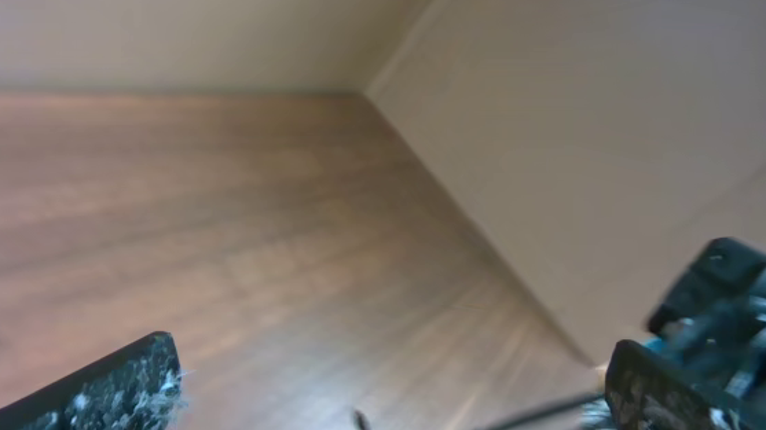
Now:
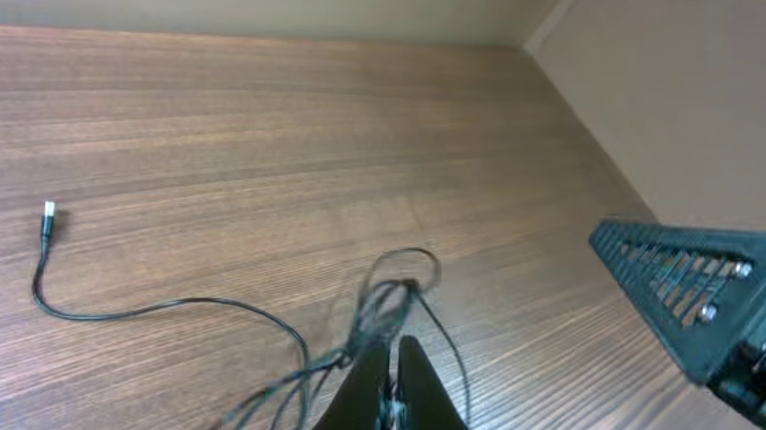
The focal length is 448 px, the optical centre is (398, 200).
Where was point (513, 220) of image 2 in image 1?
[377, 250]
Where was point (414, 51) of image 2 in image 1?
[271, 102]
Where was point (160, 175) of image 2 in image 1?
[35, 251]
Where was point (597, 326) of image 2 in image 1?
[452, 328]
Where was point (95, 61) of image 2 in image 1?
out of view
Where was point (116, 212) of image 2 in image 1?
out of view
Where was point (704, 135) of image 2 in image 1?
[509, 166]
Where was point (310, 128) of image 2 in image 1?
[186, 185]
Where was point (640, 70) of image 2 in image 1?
[459, 116]
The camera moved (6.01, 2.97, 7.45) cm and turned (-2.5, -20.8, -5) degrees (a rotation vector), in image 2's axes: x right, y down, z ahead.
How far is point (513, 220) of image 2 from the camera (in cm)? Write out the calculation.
In image 1: (377, 250)
Lens distortion: small
Corrected for the turn = (377, 250) rotated by (2.5, 20.8, 5) degrees = (540, 237)
Disparity in x = 540 - 513 = 27 px
Pixels from centre = 540 - 398 = 142 px
Depth = (focal length * move right - pixels from centre * move ahead) / disparity = (448 * 6.01 - 142 * 7.45) / 27 = (2692.48 - 1057.9) / 27 = 1634.58 / 27 = 60.5 cm
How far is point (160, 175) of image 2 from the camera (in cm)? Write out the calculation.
In image 1: (35, 251)
Lens distortion: small
Corrected for the turn = (35, 251) rotated by (2.5, 20.8, 5) degrees = (249, 204)
Disparity in x = 249 - 160 = 89 px
Pixels from centre = 249 - 398 = -149 px
Depth = (focal length * move right - pixels from centre * move ahead) / disparity = (448 * 6.01 - (-149) * 7.45) / 89 = (2692.48 - (-1110.05)) / 89 = 3802.53 / 89 = 42.7 cm
